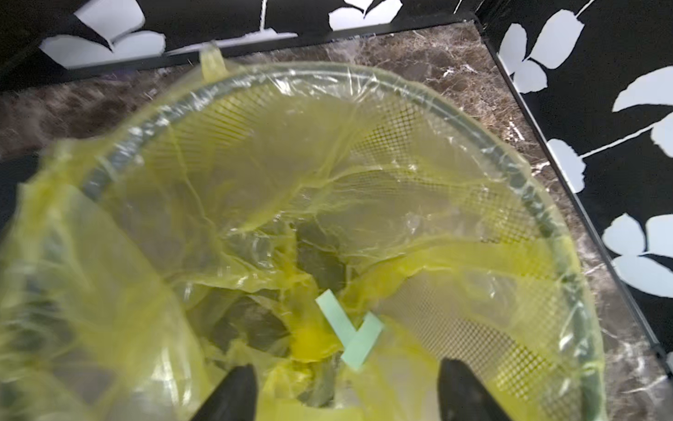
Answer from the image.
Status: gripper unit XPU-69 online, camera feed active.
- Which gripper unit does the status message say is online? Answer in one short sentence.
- The gripper unit online is XPU-69.
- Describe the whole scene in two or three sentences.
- The camera looks down into a round mesh bin lined with a thin, see-through yellow plastic bag. A pale green folded strip lies in the bag, and two dark, blurry gripper tips show at the bottom edge. Around the bin are a brown marbled surface and black panels with white leaf patterns.
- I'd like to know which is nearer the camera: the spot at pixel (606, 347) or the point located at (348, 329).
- The point located at (348, 329)
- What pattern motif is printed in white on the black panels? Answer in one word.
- Leaves
